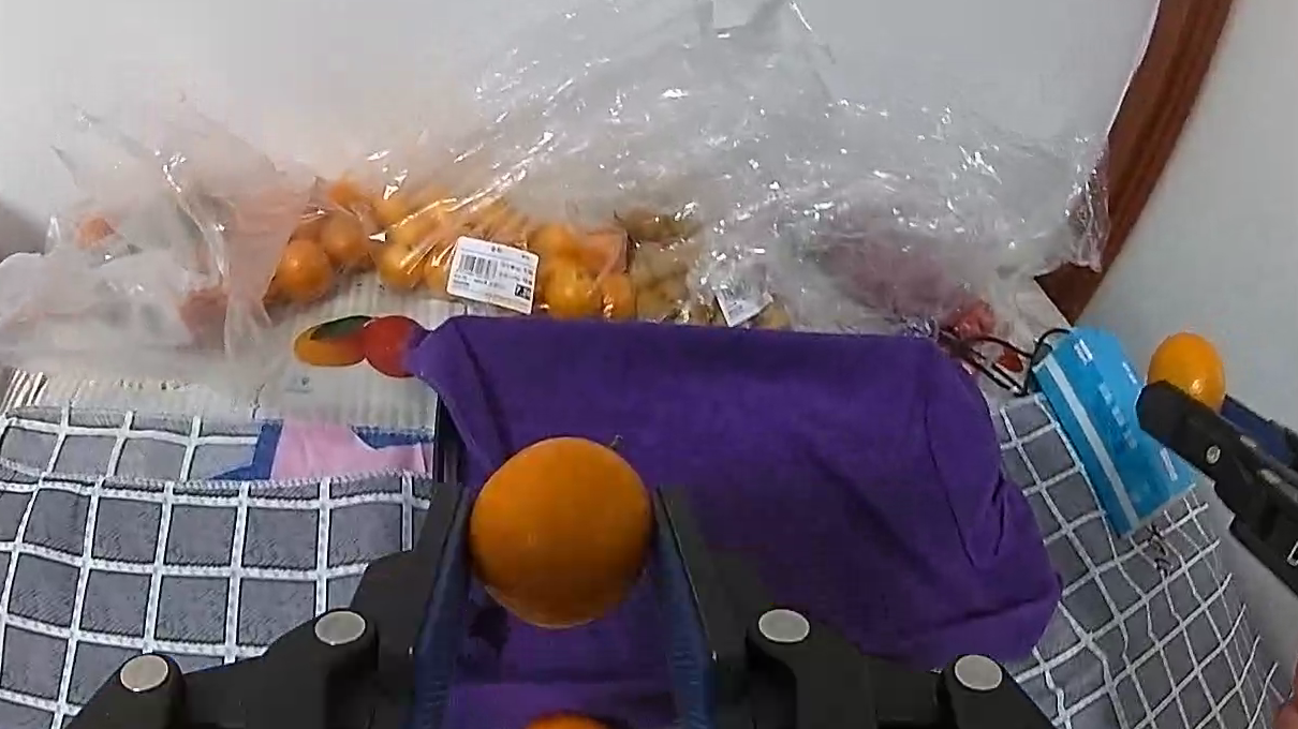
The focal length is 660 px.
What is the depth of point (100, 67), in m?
0.36
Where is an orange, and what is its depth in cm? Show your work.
Location: (560, 530)
Edge pixels: (492, 597), (632, 468)
Size in the image = sqrt((632 - 492)**2 + (597 - 468)**2) = 190 px
Actual size ~ 3.2 cm
Distance from the camera = focal length * actual size / size in the image = 660 * 3.2 / 190 = 11.1 cm
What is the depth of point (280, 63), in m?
0.39
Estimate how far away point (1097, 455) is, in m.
0.36
